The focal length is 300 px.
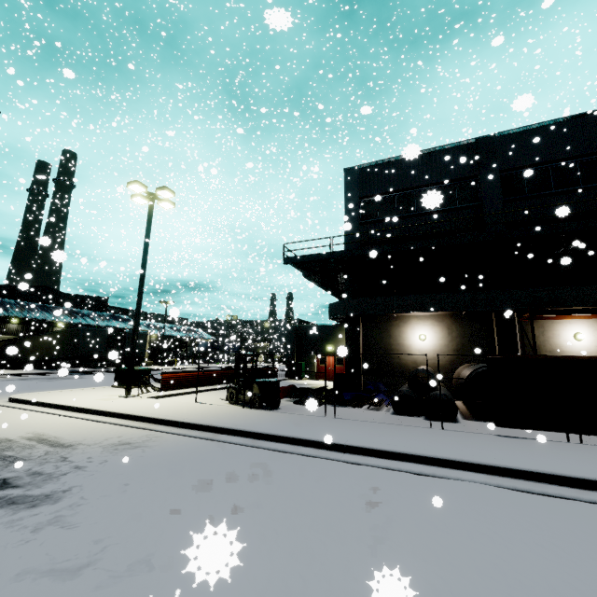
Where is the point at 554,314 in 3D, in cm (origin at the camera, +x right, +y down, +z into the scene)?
(1145, 73, 1334)

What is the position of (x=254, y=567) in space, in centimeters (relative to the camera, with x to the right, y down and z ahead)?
(-47, 286, 317)

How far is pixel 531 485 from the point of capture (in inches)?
207

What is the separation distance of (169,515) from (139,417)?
629 cm

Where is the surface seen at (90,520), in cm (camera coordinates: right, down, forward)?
(-276, 296, 398)

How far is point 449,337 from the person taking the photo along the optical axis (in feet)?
54.4

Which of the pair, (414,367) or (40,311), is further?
(40,311)

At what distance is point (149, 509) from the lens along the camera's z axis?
429 cm

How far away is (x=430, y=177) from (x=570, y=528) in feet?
61.0

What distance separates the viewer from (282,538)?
3.69m

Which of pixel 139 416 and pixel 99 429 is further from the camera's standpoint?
pixel 139 416

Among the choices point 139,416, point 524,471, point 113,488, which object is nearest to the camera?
point 113,488

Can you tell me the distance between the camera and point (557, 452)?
657 centimetres

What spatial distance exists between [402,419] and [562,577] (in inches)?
301

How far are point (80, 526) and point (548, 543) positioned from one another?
5936 millimetres

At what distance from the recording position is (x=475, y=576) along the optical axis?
3127 mm

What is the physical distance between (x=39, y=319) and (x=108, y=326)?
8.13m

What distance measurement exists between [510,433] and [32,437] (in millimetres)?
13312

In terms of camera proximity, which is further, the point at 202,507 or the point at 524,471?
the point at 524,471

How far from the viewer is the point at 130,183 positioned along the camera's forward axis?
46.8ft

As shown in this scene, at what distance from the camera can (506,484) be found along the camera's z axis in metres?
5.29

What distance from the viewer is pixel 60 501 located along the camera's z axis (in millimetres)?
4504

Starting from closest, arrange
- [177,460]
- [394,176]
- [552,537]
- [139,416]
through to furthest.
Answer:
[552,537] → [177,460] → [139,416] → [394,176]
